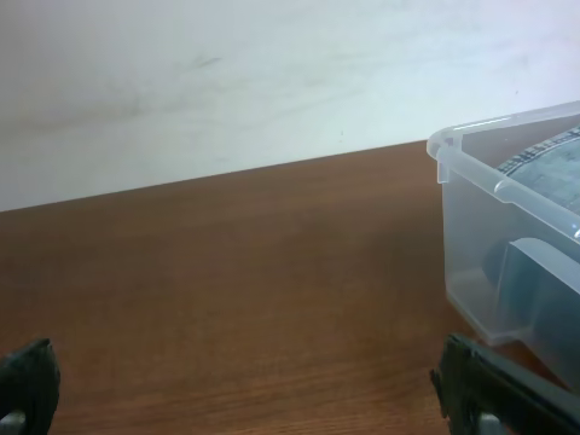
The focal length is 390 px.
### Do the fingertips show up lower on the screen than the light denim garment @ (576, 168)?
yes

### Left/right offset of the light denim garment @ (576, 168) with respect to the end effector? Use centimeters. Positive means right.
21.4

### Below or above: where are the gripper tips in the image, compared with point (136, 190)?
below

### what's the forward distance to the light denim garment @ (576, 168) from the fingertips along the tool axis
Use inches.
6.8

